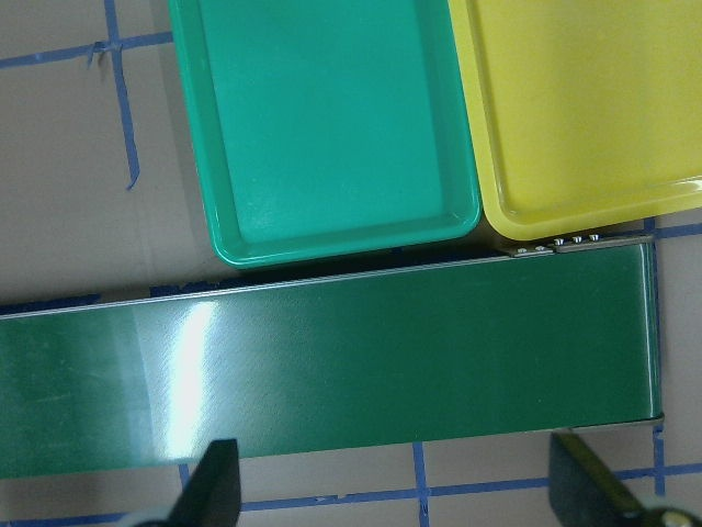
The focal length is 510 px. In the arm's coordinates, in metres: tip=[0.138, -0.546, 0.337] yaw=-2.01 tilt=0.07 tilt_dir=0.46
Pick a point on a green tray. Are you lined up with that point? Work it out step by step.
Green tray: pixel (325, 104)
Going straight down, the gripper lands at: (387, 311)
Error right in the picture ≈ -0.054 m
Error up in the picture ≈ 0.186 m
Picture right, in the arm's axes = (cos(yaw), sin(yaw)) = (cos(-2.01), sin(-2.01)) = (-0.425, -0.905)
Picture up, in the arm's axes = (-sin(yaw), cos(yaw)) = (0.905, -0.425)
Move = error right × picture right + error up × picture up = -0.054 × (-0.425, -0.905) + 0.186 × (0.905, -0.425) = (0.191, -0.030) m
New position = tip + move = (0.138, -0.546) + (0.191, -0.030) = (0.329, -0.576) m
Length of the move = √(0.191² + (-0.030)²) = 0.193 m
Lined up (within 0.02 m)? 0.193 ≥ 0.02, so no
